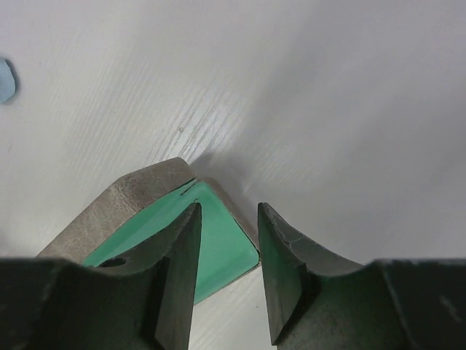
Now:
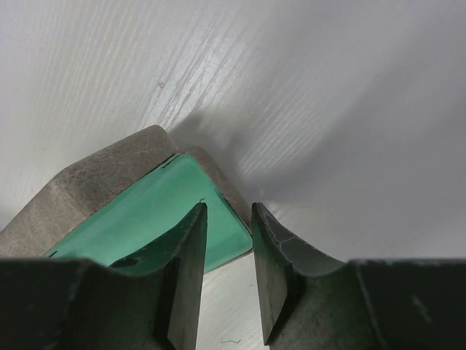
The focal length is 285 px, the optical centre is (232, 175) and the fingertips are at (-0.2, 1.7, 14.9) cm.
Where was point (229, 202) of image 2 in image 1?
[237, 221]
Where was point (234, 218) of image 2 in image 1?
[242, 236]
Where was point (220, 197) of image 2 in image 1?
[229, 218]
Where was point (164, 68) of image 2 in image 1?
[184, 116]
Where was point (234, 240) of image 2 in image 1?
[242, 259]
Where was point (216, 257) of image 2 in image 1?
[226, 276]
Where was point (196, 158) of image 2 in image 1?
[209, 185]
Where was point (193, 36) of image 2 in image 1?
[208, 92]
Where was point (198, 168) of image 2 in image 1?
[211, 193]
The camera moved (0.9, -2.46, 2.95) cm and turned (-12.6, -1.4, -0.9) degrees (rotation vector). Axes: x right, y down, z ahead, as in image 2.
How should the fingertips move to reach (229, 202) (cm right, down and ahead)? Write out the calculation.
In image 1: (237, 221)
Lens distortion: small
Without the rotation = (237, 221) rotated by (12.6, 1.4, 0.9) degrees = (244, 158)
Disparity in y = 158 − 202 = -44 px
Pixels from centre = 158 − 175 = -17 px
Depth = (focal length × move down − pixels from centre × move ahead) ÷ disparity = (285 × (-2.46) − (-17) × 2.95) ÷ (-44) = (-701.1 − (-50.15)) ÷ (-44) = -650.95 ÷ (-44) = 14.8 cm
Right of the camera = (x − centre x) × depth ÷ focal length = (229 − 232) × 14.8 ÷ 285 = -0.2 cm
Down from the camera = (y − centre y) × depth ÷ focal length = (202 − 175) × 14.8 ÷ 285 = 1.4 cm
Offset = (right, down, depth) − fingertips = (-0.2, 1.4, 14.8) − (-0.2, 1.7, 14.9) = (0.0, -0.3, -0.1) cm
Between the fingers? yes
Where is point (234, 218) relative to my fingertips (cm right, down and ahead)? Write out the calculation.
In image 1: (242, 236)
Lens distortion: small
Without the rotation = (242, 236) rotated by (12.6, 1.4, 0.9) degrees = (248, 173)
Disparity in y = 173 − 218 = -45 px
Pixels from centre = 173 − 175 = -2 px
Depth = (focal length × move down − pixels from centre × move ahead) ÷ disparity = (285 × (-2.46) − (-2) × 2.95) ÷ (-45) = (-701.1 − (-5.9)) ÷ (-45) = -695.2 ÷ (-45) = 15.4 cm
Right of the camera = (x − centre x) × depth ÷ focal length = (234 − 232) × 15.4 ÷ 285 = 0.1 cm
Down from the camera = (y − centre y) × depth ÷ focal length = (218 − 175) × 15.4 ÷ 285 = 2.3 cm
Offset = (right, down, depth) − fingertips = (0.1, 2.3, 15.4) − (-0.2, 1.7, 14.9) = (0.3, 0.6, 0.5) cm
Between the fingers? yes
